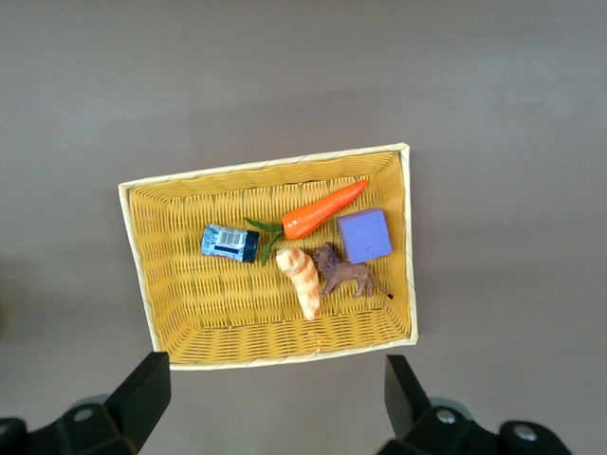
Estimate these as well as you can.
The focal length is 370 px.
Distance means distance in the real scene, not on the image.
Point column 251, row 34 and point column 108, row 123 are 24 centimeters apart.
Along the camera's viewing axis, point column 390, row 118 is 54 centimeters out.
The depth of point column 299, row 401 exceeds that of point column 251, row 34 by 9 centimeters.
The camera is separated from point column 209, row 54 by 52 centimeters.
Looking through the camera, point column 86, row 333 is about 58 centimeters away.
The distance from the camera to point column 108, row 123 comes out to 53 centimeters.
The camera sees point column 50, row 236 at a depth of 56 centimeters.
